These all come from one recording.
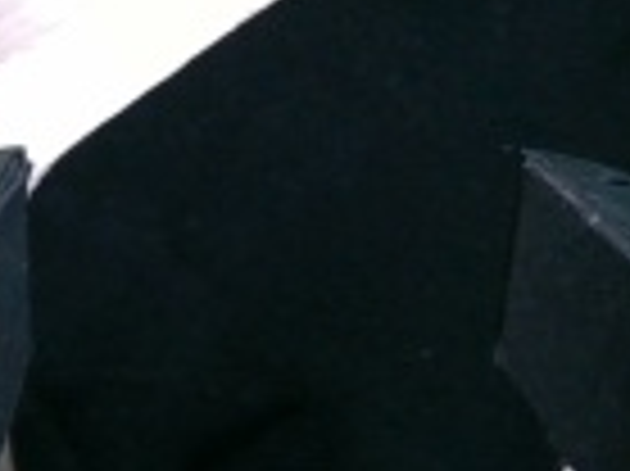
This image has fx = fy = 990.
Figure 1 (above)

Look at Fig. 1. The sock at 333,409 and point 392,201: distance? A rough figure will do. About 35 mm.
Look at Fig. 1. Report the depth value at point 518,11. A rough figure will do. About 179 mm.
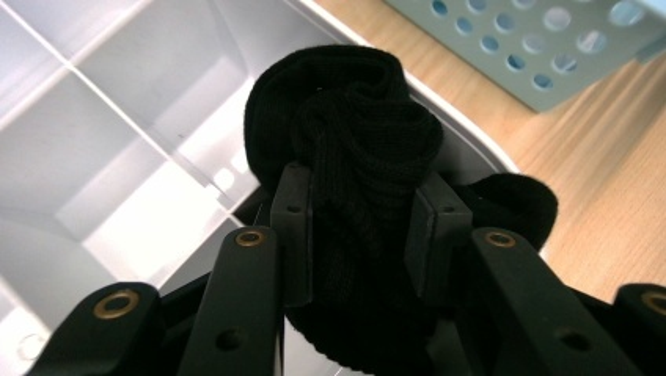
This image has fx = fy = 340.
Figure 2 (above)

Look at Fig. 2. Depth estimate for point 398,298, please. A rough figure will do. About 89 mm.
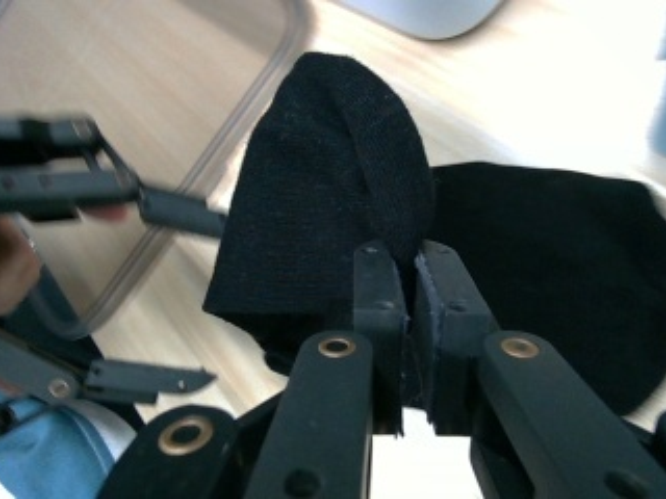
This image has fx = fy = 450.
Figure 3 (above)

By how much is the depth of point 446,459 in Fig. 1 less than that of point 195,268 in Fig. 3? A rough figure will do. 94 mm.
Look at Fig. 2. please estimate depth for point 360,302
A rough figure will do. About 87 mm.
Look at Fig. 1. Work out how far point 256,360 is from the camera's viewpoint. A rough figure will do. About 143 mm.
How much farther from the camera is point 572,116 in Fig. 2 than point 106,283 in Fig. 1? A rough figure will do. 36 mm.
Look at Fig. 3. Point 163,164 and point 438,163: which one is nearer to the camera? Point 438,163.
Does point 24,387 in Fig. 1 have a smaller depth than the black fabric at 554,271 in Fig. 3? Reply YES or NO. YES.
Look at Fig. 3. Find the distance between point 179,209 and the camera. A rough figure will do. About 175 mm.
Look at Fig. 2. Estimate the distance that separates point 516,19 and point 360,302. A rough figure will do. About 131 mm.
